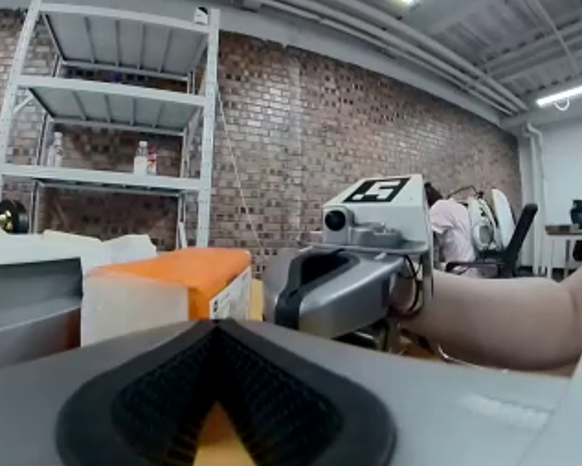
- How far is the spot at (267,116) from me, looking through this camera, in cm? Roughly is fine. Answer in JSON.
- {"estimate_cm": 201}
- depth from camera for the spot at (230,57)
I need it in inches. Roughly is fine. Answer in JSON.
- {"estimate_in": 73}
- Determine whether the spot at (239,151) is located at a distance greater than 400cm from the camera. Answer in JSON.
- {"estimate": false}
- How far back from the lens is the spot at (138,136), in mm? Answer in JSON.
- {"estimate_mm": 1495}
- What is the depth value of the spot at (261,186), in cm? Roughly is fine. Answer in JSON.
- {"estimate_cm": 201}
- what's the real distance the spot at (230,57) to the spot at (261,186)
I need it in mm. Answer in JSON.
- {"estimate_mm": 1047}
